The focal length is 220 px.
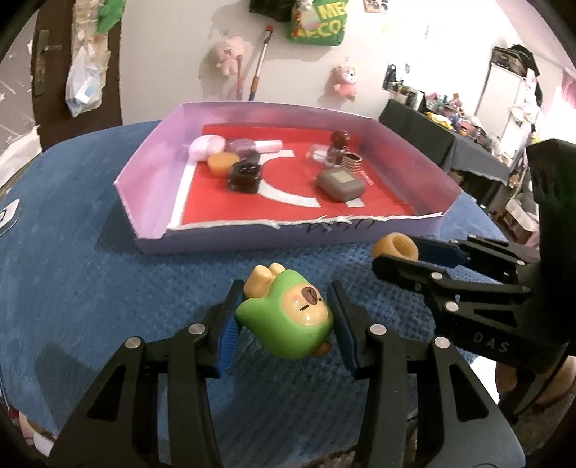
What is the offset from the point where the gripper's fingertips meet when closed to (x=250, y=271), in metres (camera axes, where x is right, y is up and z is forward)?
(-0.026, 0.005, 0.031)

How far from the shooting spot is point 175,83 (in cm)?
98.1

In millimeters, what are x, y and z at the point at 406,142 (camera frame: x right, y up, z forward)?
(170, 124, 262)

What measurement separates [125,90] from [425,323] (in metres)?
1.616

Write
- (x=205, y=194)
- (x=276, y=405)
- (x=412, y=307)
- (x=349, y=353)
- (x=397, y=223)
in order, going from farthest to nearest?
(x=205, y=194)
(x=397, y=223)
(x=412, y=307)
(x=276, y=405)
(x=349, y=353)

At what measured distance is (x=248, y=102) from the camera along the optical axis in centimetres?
28.1

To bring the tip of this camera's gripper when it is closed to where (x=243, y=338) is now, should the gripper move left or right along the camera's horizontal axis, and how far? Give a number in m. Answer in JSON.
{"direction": "left", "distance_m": 0.026}

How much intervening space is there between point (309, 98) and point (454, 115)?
1213 mm

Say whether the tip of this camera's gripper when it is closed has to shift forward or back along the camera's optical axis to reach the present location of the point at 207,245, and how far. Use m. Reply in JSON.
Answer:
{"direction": "forward", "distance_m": 0.024}

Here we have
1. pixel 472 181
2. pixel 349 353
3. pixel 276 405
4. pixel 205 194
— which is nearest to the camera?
pixel 349 353

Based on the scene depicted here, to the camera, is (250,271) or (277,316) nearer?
(277,316)

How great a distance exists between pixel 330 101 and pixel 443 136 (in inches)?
30.05

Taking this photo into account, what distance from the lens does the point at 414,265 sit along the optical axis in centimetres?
11.7

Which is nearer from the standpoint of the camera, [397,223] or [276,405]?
[276,405]

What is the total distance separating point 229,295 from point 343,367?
8.6cm

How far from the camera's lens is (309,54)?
1028 millimetres

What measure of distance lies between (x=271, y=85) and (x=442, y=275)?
1378mm

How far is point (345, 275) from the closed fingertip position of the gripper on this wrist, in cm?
6.3

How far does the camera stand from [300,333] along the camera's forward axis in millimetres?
82

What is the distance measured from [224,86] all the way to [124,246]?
129.2 cm

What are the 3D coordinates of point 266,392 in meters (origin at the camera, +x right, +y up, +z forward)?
(-0.011, -0.092, 0.101)

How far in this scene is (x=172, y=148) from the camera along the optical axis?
251mm

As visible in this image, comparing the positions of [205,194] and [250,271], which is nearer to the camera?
[250,271]

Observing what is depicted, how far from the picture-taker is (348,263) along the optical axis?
0.181 metres

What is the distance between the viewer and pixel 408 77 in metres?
1.200

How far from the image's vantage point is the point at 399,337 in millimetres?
68

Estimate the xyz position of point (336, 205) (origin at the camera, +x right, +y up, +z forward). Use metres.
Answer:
(0.054, 0.027, 0.235)
